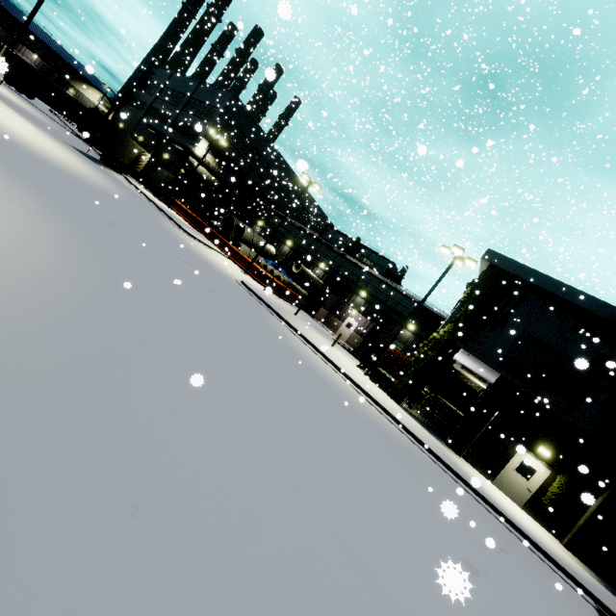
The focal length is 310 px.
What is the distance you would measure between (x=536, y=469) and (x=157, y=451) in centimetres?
1890

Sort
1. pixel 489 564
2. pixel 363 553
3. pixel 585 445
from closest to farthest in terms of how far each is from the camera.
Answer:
pixel 363 553
pixel 489 564
pixel 585 445

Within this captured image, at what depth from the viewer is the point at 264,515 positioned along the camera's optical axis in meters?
4.04

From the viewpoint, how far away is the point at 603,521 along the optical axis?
13.7 meters

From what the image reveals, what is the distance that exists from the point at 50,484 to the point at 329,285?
3191 centimetres

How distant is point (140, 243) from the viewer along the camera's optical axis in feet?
41.2

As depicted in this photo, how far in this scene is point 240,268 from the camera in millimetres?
28562

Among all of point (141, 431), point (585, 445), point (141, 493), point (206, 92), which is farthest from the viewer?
point (206, 92)

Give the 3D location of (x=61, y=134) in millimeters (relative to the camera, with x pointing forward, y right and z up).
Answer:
(29625, -23746, 16710)

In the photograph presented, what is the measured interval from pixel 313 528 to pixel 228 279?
655 inches

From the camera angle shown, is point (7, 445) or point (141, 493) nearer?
point (7, 445)

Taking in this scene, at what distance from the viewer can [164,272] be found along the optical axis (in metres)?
11.0

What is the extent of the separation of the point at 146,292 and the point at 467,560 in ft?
33.0

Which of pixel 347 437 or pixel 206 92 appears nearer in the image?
pixel 347 437

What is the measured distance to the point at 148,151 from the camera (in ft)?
132

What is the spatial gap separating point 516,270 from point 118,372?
63.8 feet

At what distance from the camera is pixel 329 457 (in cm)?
682

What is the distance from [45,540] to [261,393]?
516 cm

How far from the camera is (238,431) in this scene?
5.34m

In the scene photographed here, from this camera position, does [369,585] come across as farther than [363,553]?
No

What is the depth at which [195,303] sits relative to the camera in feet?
33.9

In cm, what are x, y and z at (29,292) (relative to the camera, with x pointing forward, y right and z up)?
(490, -443, 25)

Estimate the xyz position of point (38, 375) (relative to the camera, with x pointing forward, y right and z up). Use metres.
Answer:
(3.61, -3.16, -0.79)
